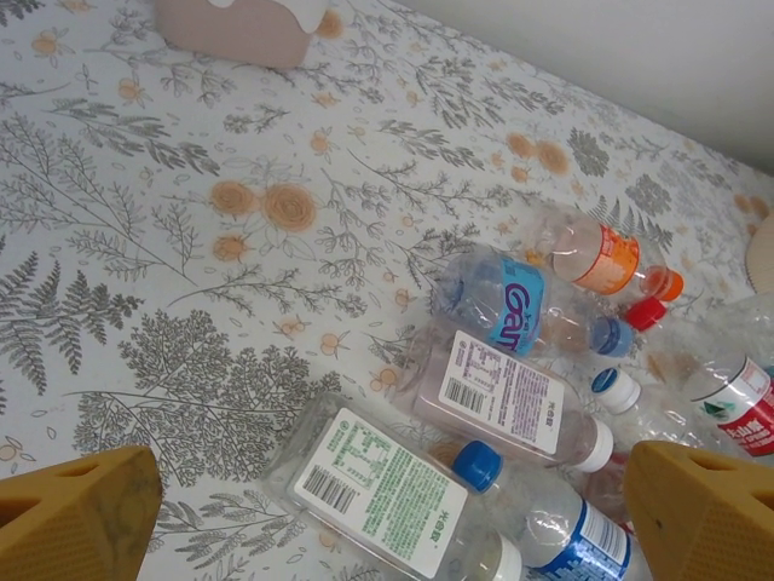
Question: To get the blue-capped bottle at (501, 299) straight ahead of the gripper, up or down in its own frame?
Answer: Shift down.

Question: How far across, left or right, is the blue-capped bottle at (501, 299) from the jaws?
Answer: Something like 3.1 in right.

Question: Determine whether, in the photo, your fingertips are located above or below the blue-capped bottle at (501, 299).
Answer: In the photo, the fingertips are below the blue-capped bottle at (501, 299).

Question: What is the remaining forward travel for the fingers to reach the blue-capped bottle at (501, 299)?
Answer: 9.0 in along the approach axis.

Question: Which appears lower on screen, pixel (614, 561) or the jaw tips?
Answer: Pixel (614, 561) is lower in the image.

